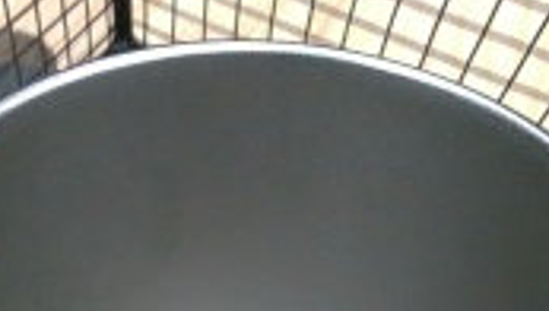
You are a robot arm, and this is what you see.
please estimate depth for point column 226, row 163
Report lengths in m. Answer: 0.097 meters.
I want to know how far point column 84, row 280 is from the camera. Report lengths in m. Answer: 0.094 meters.
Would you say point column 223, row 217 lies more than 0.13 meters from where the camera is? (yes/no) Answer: No.
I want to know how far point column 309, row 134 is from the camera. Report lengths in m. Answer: 0.096 meters.
